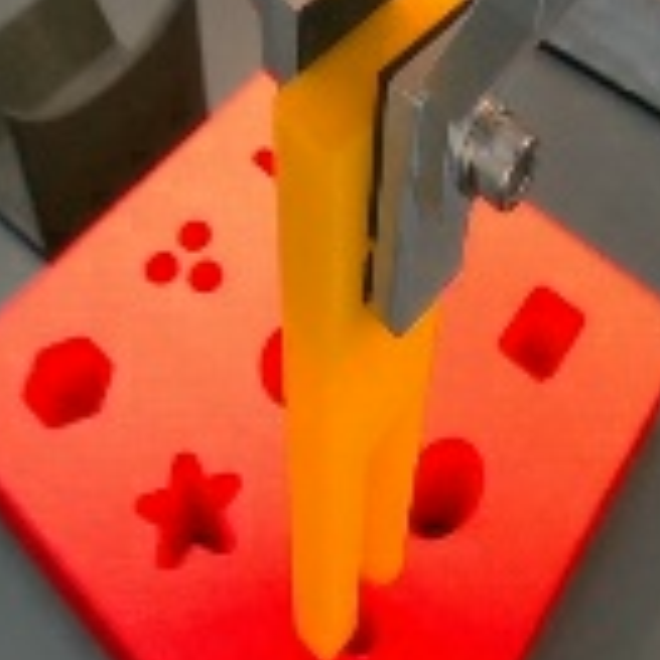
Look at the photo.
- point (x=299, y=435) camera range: 17 cm
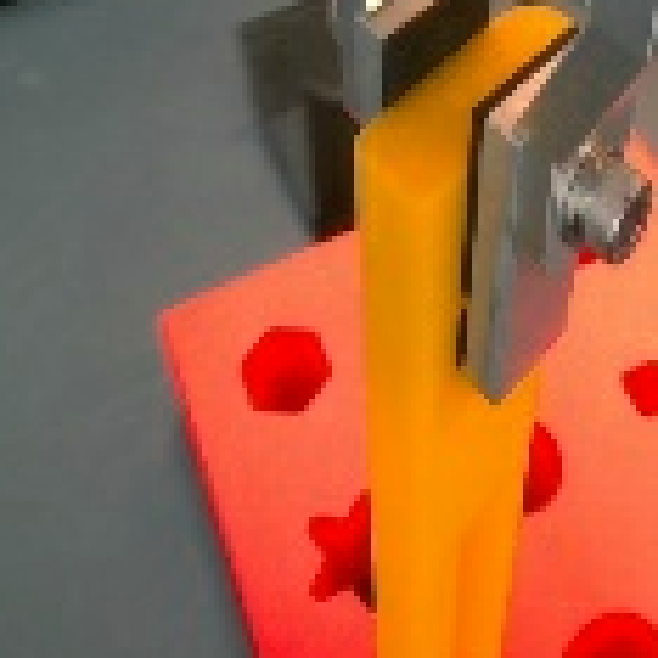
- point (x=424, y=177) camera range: 12 cm
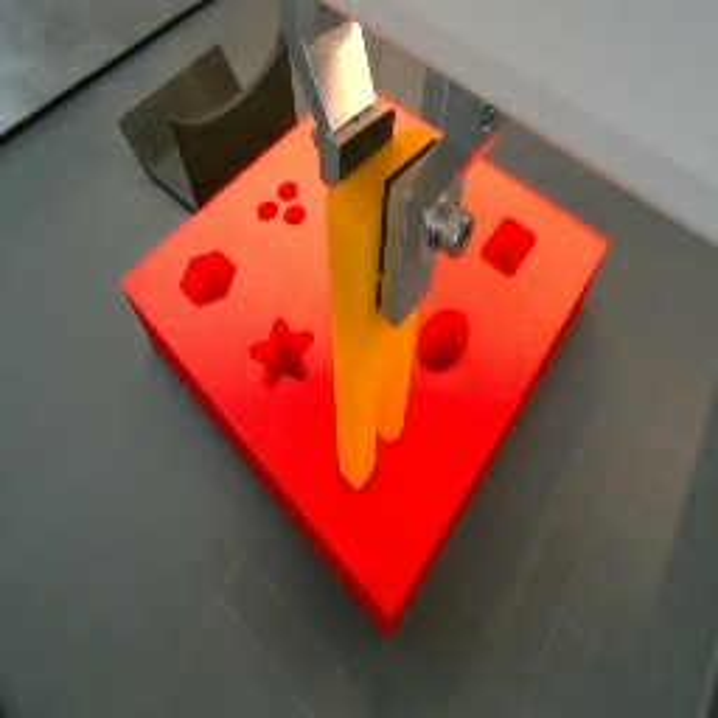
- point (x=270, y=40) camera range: 50 cm
